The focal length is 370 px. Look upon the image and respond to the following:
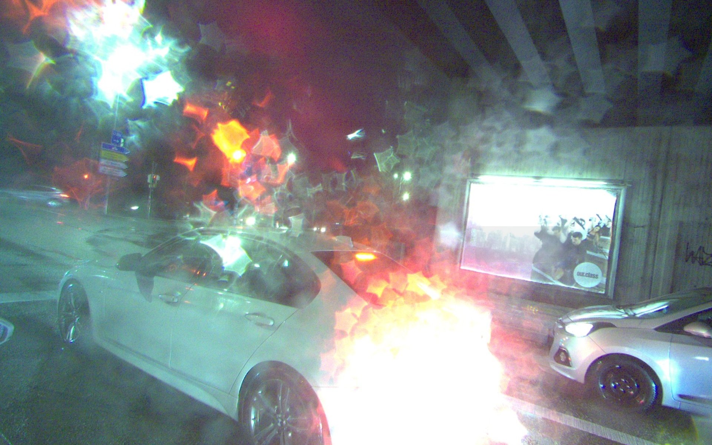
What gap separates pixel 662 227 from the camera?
8.74 meters

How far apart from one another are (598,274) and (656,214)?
1857 mm

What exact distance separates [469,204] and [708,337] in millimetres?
7461

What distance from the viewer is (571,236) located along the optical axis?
950cm

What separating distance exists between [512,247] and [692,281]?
3864mm

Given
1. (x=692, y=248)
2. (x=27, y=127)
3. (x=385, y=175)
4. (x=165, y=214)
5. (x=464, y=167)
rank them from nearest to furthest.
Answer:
(x=692, y=248) → (x=464, y=167) → (x=165, y=214) → (x=385, y=175) → (x=27, y=127)

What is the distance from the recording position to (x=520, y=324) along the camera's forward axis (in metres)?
7.07

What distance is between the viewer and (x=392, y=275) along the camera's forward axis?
10.5ft

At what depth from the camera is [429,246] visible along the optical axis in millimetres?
13499

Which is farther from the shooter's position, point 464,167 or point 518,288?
point 464,167

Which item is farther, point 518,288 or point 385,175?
point 385,175

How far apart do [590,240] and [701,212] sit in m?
2.27

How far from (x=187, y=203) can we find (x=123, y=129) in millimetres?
25496

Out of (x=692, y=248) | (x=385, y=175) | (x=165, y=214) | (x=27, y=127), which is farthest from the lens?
(x=27, y=127)

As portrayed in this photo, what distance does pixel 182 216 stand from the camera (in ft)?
102

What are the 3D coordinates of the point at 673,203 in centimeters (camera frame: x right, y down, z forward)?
(745, -66, 864)

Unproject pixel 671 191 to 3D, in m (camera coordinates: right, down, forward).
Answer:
(7.44, -0.95, 8.70)

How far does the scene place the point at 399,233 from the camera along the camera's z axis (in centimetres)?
1542

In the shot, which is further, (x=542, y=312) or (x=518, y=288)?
(x=518, y=288)

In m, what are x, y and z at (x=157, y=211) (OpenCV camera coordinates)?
(-16.04, -1.65, 29.30)

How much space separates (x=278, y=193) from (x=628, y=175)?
6244 cm

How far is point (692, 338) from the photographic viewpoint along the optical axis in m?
3.72

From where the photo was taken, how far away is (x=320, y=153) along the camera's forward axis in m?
28.9
